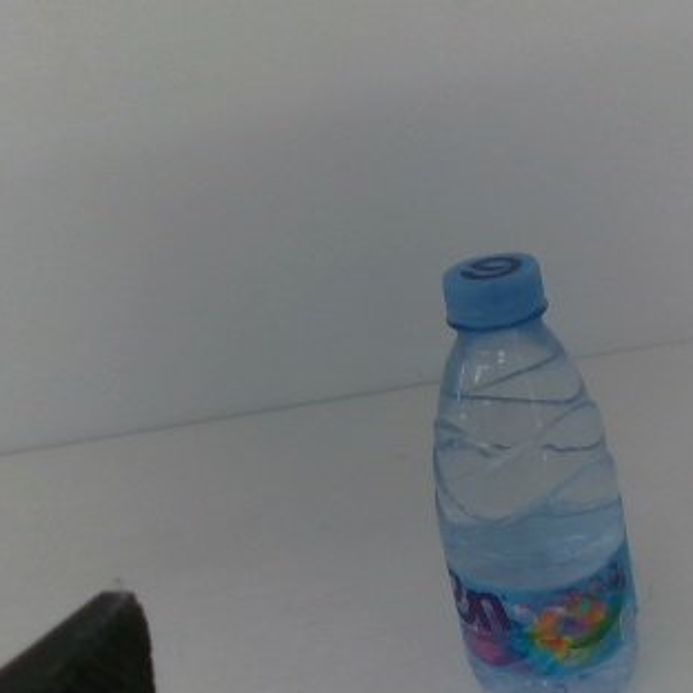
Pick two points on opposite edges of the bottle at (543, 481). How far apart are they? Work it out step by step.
Physical size ≈ 6.2 cm
Opposite edges: (437, 503), (613, 467)
Size in pixels = √((613 - 437)² + (503 - 467)²) = 180 px
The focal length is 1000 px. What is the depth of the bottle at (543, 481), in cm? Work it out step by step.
Distance from the camera = focal length · physical size / size in pixels = 1000 · 6.2 / 180 = 34.4 cm
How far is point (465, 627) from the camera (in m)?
0.369
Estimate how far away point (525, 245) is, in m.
0.622
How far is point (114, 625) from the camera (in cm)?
10.4
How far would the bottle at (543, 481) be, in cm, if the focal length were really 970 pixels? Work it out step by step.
Distance from the camera = focal length · physical size / size in pixels = 970 · 6.2 / 180 = 33.4 cm
